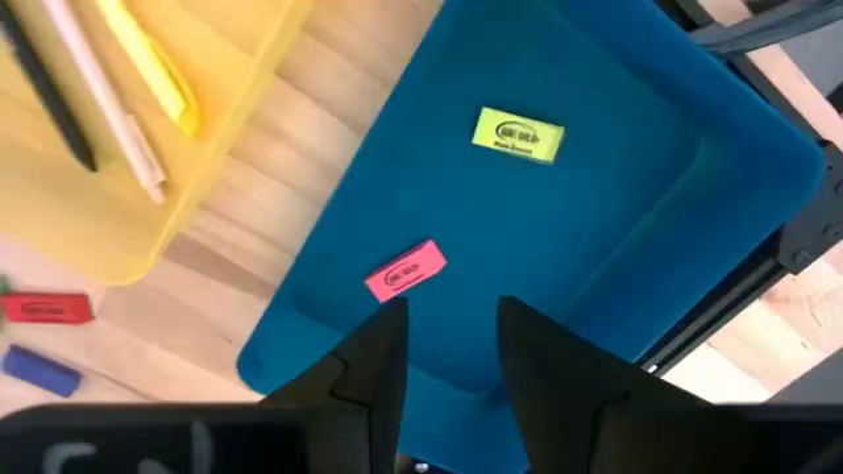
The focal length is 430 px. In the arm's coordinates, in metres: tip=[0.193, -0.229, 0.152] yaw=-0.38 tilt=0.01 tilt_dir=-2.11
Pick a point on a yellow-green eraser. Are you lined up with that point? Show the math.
Yellow-green eraser: pixel (516, 134)
Spot straight below the gripper: (437, 174)
Error right in the picture ≈ 0.045 m
Error up in the picture ≈ 0.023 m
Picture right, in the arm's axes = (cos(yaw), sin(yaw)) = (cos(-0.38), sin(-0.38)) = (0.929, -0.371)
Picture up, in the arm's axes = (-sin(yaw), cos(yaw)) = (0.371, 0.929)
Move = error right × picture right + error up × picture up = 0.045 × (0.929, -0.371) + 0.023 × (0.371, 0.929) = (0.050, 0.005) m
New position = tip + move = (0.193, -0.229) + (0.050, 0.005) = (0.243, -0.224) m
Distance to move = √(0.050² + 0.005²) = 0.050 m
Lined up (within 0.02 m)? 0.050 ≥ 0.02, so no
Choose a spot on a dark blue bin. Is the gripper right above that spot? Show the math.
Dark blue bin: pixel (632, 263)
Spot straight below the gripper: (437, 174)
Error right in the picture ≈ 0.125 m
Error up in the picture ≈ -0.057 m
Picture right, in the arm's axes = (cos(yaw), sin(yaw)) = (cos(-0.38), sin(-0.38)) = (0.929, -0.371)
Picture up, in the arm's axes = (-sin(yaw), cos(yaw)) = (0.371, 0.929)
Move = error right × picture right + error up × picture up = 0.125 × (0.929, -0.371) + (-0.057) × (0.371, 0.929) = (0.095, -0.099) m
New position = tip + move = (0.193, -0.229) + (0.095, -0.099) = (0.288, -0.328) m
Distance to move = √(0.095² + (-0.099)²) = 0.137 m
Lined up (within 0.02 m)? 0.137 ≥ 0.02, so no
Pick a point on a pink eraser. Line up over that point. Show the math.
Pink eraser: pixel (406, 271)
Spot straight below the gripper: (437, 174)
Error right in the picture ≈ -0.018 m
Error up in the picture ≈ -0.062 m
Picture right, in the arm's axes = (cos(yaw), sin(yaw)) = (cos(-0.38), sin(-0.38)) = (0.929, -0.371)
Picture up, in the arm's axes = (-sin(yaw), cos(yaw)) = (0.371, 0.929)
Move = error right × picture right + error up × picture up = -0.018 × (0.929, -0.371) + (-0.062) × (0.371, 0.929) = (-0.040, -0.051) m
New position = tip + move = (0.193, -0.229) + (-0.040, -0.051) = (0.153, -0.280) m
Distance to move = √((-0.040)² + (-0.051)²) = 0.065 m
Already lined up (within 0.02 m)? 0.065 ≥ 0.02, so no
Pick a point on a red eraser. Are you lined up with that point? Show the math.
Red eraser: pixel (48, 310)
Spot straight below the gripper: (437, 174)
Error right in the picture ≈ -0.257 m
Error up in the picture ≈ -0.091 m
Picture right, in the arm's axes = (cos(yaw), sin(yaw)) = (cos(-0.38), sin(-0.38)) = (0.929, -0.371)
Picture up, in the arm's axes = (-sin(yaw), cos(yaw)) = (0.371, 0.929)
Move = error right × picture right + error up × picture up = -0.257 × (0.929, -0.371) + (-0.091) × (0.371, 0.929) = (-0.273, 0.011) m
New position = tip + move = (0.193, -0.229) + (-0.273, 0.011) = (-0.080, -0.218) m
Distance to move = √((-0.273)² + 0.011²) = 0.273 m
Lined up (within 0.02 m)? 0.273 ≥ 0.02, so no
